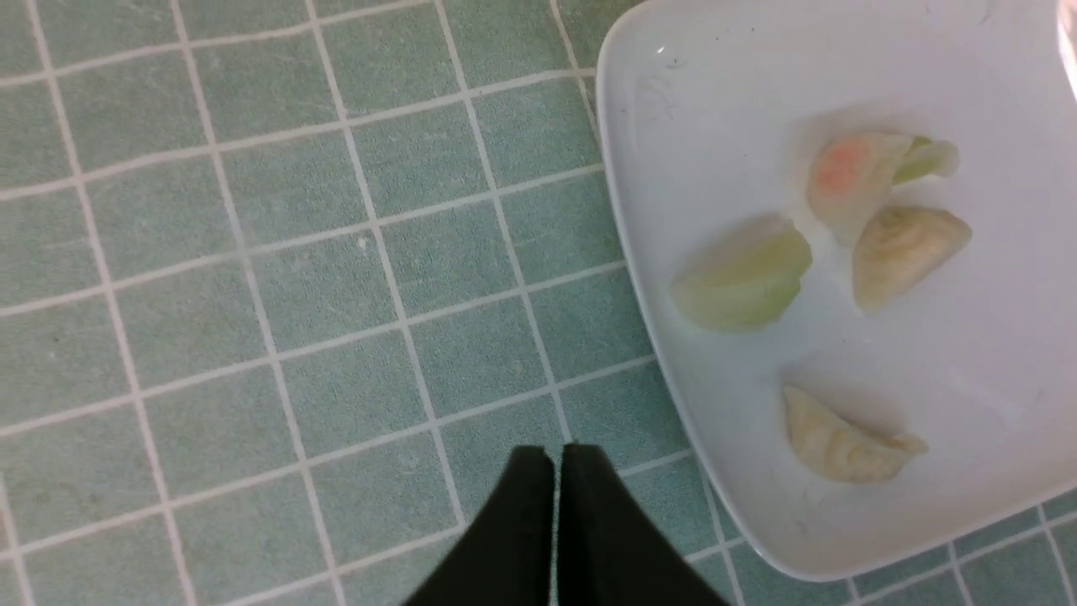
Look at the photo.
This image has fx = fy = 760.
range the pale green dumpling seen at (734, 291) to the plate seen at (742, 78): 0.091 meters
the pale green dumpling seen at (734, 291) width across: 0.033 meters
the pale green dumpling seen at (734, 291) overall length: 0.057 meters
